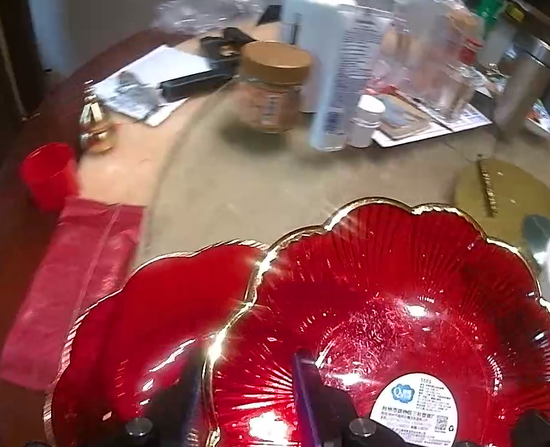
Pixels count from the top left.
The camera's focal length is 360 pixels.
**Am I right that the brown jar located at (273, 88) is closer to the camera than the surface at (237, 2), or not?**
Yep

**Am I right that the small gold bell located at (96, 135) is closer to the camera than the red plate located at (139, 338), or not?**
Nope

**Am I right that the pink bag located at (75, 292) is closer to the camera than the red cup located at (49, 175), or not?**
Yep

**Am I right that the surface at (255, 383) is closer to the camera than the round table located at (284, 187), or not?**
Yep

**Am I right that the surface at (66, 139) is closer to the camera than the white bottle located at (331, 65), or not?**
Nope

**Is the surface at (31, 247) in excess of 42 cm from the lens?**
Nope

